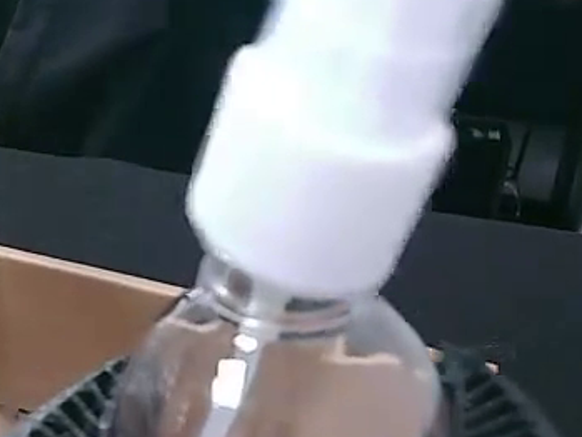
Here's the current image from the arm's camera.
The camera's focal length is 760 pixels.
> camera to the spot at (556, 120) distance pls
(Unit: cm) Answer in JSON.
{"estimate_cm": 171}
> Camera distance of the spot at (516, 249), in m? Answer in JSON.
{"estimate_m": 0.29}
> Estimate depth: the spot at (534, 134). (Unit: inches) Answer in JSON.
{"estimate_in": 68}
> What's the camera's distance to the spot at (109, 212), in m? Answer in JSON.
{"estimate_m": 0.30}
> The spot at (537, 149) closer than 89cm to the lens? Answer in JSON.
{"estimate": false}
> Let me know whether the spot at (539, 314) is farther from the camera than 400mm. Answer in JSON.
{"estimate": false}
